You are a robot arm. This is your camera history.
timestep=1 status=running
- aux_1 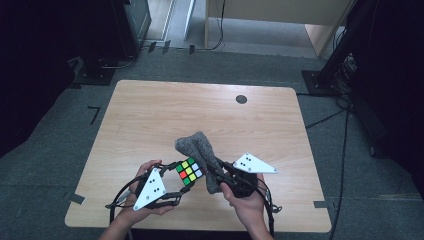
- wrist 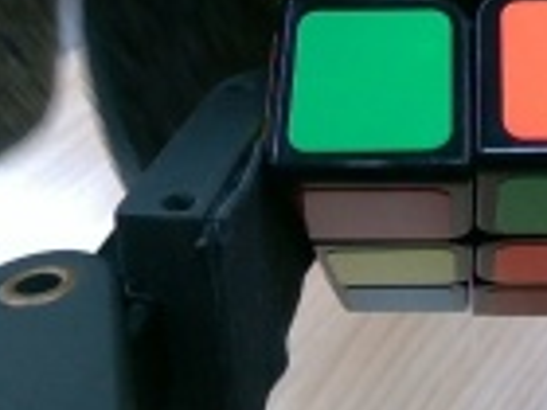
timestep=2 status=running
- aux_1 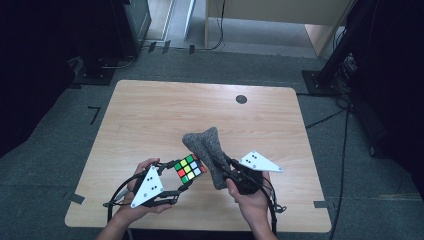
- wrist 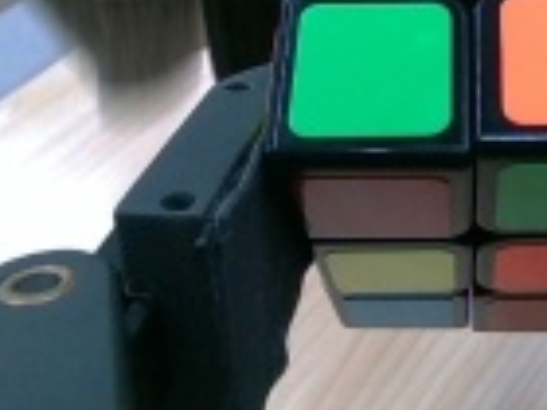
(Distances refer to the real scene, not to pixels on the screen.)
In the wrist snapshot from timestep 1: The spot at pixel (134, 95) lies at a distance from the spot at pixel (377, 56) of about 7 cm.
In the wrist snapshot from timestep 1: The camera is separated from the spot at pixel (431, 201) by 8 cm.
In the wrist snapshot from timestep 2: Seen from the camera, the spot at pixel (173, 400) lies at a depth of 8 cm.
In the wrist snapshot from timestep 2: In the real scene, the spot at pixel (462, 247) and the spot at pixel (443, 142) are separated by 2 cm, point to point.
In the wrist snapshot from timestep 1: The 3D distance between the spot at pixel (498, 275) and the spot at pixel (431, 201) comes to 3 cm.
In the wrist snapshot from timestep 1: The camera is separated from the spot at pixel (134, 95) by 15 cm.
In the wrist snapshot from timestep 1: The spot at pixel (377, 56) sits 8 cm from the camera.
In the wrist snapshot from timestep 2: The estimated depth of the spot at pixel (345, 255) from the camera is 10 cm.
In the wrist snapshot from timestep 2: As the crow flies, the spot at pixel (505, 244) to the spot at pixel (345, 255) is 2 cm.
